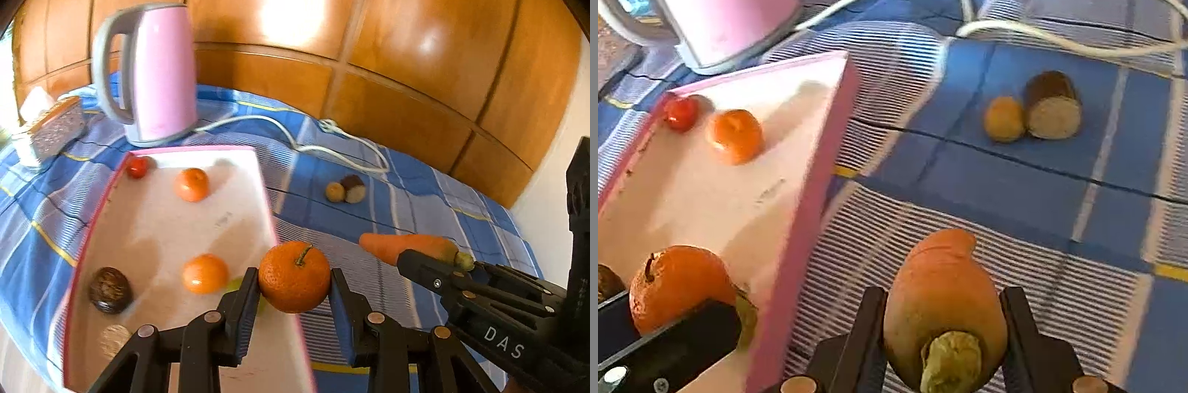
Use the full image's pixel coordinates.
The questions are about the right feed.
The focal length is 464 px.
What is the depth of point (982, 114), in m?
0.303
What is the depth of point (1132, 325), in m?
0.190
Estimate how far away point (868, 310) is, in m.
0.106
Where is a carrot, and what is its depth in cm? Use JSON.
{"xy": [946, 306], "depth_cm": 9.7}
